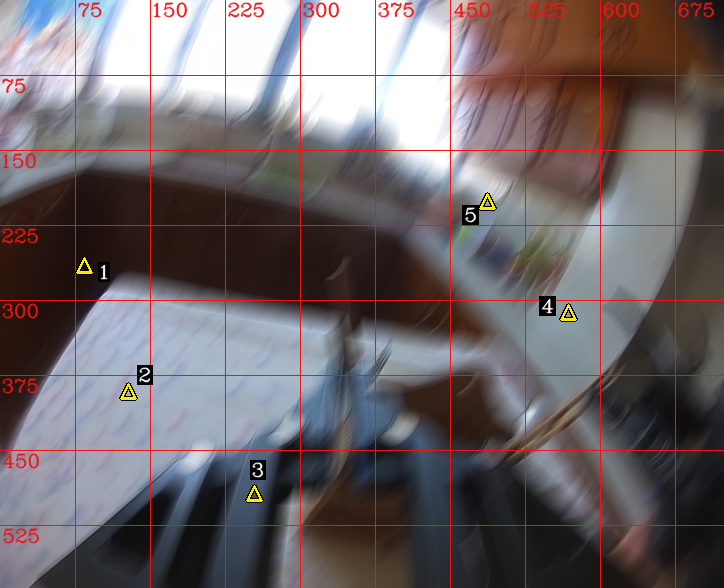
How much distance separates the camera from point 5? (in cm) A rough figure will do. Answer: Around 159 centimetres.
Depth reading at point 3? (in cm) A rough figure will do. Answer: Its depth is about 5 centimetres.
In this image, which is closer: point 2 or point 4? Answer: Looks like point 2.
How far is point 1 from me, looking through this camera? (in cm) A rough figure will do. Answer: Roughly 94 centimetres from the viewpoint.
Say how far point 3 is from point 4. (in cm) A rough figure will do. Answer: That's roughly 100 centimetres.
